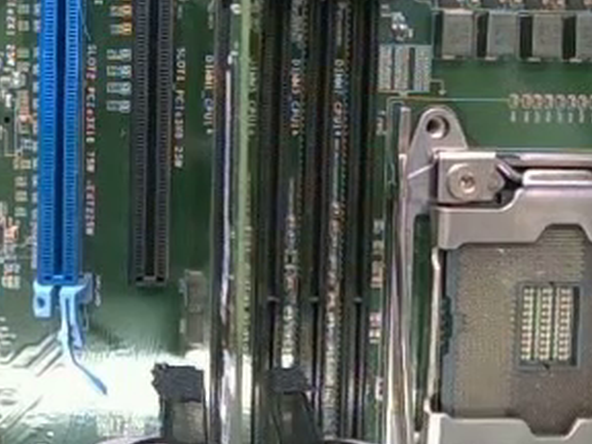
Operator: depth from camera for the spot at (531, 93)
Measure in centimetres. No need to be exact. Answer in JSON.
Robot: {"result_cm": 20}
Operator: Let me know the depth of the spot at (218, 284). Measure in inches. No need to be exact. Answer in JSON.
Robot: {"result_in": 8}
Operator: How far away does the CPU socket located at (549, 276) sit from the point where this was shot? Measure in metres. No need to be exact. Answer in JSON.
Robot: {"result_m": 0.20}
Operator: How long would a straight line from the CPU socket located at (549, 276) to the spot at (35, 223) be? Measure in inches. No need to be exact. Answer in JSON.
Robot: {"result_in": 5}
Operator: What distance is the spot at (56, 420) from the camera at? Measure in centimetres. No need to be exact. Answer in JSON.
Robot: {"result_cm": 19}
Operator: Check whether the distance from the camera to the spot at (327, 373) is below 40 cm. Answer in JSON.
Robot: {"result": true}
